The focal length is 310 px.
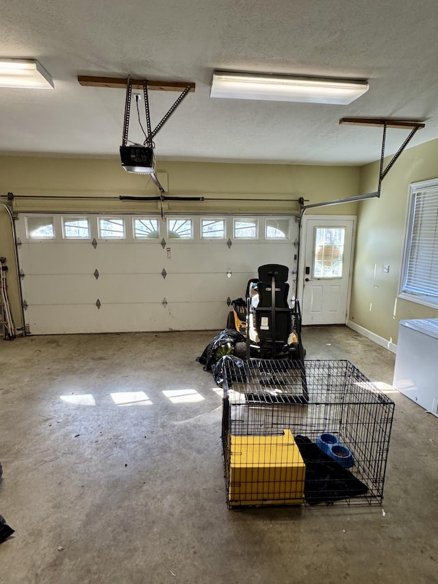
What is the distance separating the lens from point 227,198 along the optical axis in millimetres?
5301

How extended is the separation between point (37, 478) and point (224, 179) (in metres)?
4.69

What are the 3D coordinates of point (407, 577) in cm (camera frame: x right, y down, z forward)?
(96, 146, 156)

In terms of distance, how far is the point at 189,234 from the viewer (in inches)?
211

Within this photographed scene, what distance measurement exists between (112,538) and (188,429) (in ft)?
3.49

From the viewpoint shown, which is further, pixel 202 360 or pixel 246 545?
pixel 202 360

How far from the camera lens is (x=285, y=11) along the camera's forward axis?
1.63 meters

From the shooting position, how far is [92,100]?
2.76 metres

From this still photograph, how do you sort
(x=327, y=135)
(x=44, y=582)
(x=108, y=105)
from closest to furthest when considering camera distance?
(x=44, y=582) → (x=108, y=105) → (x=327, y=135)

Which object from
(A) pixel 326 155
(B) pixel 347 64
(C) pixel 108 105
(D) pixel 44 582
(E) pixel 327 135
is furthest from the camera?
(A) pixel 326 155

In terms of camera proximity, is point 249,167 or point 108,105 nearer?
point 108,105

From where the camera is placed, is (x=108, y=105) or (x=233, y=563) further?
(x=108, y=105)

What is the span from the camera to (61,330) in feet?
17.6

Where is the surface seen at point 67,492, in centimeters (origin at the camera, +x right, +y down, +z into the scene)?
(-103, 136, 208)

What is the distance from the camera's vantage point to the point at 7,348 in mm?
4703

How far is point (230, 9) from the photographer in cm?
161

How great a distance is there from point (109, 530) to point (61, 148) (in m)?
4.60

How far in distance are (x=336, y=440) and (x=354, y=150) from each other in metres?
3.96

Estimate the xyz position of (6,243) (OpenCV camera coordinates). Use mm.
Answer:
(-3497, -800, 5031)

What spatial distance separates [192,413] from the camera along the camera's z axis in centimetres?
301

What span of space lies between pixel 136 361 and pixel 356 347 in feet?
11.0

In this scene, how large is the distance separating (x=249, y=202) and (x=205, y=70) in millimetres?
3182

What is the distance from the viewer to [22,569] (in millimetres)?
1593
